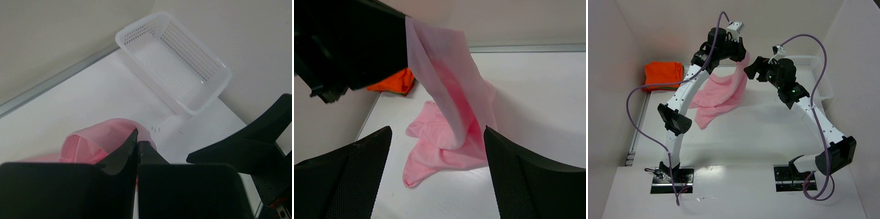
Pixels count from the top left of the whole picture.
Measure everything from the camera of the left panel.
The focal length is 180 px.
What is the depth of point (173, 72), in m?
0.672
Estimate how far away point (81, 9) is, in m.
0.433
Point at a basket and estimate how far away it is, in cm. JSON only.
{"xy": [183, 69], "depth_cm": 69.3}
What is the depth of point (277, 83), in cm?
55.6
